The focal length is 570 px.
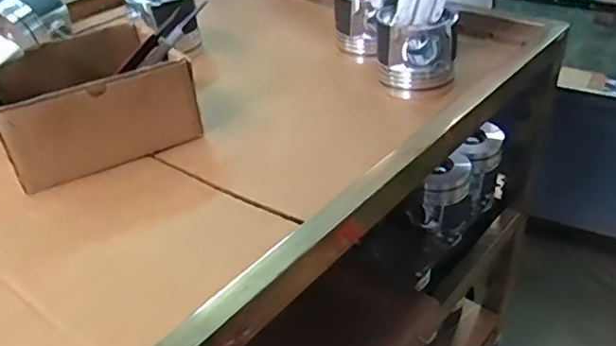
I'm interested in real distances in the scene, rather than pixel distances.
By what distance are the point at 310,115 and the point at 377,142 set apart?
90 mm

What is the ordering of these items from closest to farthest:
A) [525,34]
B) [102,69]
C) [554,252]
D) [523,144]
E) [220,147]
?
[220,147] < [102,69] < [525,34] < [523,144] < [554,252]

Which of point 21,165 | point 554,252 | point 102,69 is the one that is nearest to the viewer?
point 21,165

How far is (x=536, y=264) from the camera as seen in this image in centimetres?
176.5

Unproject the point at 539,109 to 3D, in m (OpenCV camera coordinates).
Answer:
(0.352, -0.095, 0.867)

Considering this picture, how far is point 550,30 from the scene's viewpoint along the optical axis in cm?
78.2

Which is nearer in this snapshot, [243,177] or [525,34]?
[243,177]

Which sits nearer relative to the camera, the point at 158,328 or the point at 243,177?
the point at 158,328

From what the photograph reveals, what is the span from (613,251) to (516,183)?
1170 millimetres

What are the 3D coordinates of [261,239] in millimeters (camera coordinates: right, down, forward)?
(-40, 60, 500)

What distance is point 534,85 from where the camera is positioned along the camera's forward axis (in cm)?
83.5

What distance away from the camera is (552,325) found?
164.9 cm

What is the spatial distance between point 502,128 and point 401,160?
38.9 centimetres

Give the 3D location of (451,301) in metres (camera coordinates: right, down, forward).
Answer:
(0.257, 0.229, 0.990)

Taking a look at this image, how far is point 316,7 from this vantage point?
0.958m

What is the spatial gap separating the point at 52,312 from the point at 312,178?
263 mm

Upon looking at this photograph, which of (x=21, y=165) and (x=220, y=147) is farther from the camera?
(x=220, y=147)

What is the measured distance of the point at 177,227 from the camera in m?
0.530

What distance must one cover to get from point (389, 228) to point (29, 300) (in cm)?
48.3

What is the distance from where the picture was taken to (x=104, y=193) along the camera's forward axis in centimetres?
58.1

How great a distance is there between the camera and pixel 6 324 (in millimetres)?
441

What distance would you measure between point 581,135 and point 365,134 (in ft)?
4.713

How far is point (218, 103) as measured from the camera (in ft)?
2.230
